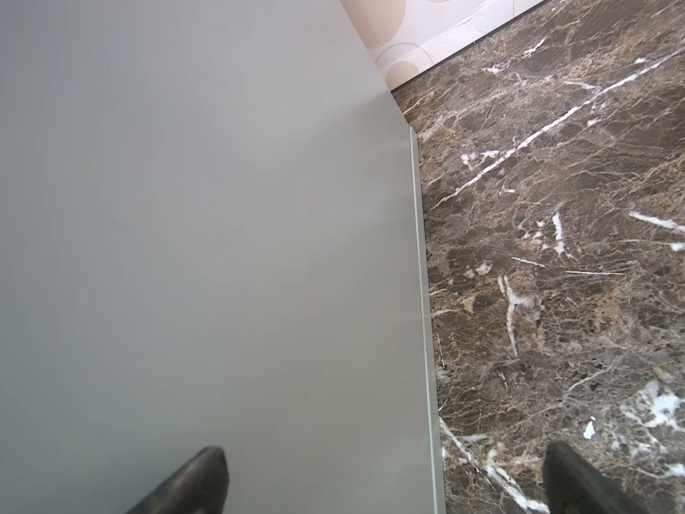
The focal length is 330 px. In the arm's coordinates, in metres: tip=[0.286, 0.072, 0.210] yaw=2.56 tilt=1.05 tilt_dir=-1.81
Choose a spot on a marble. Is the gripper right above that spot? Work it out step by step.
Marble: pixel (634, 132)
Spot straight below the gripper: (515, 461)
Error right in the image ≈ 0.152 m
Error up in the image ≈ 0.244 m
Image right, in the arm's axes = (cos(yaw), sin(yaw)) = (cos(2.56), sin(2.56)) = (-0.836, 0.549)
Image up, in the arm's axes = (-sin(yaw), cos(yaw)) = (-0.549, -0.836)
Move = error right × image right + error up × image up = 0.152 × (-0.836, 0.549) + 0.244 × (-0.549, -0.836) = (-0.261, -0.121) m
New position = tip + move = (0.286, 0.072) + (-0.261, -0.121) = (0.025, -0.049) m
Distance to move = √((-0.261)² + (-0.121)²) = 0.288 m
Lined up (within 0.02 m)? 0.288 ≥ 0.02, so no
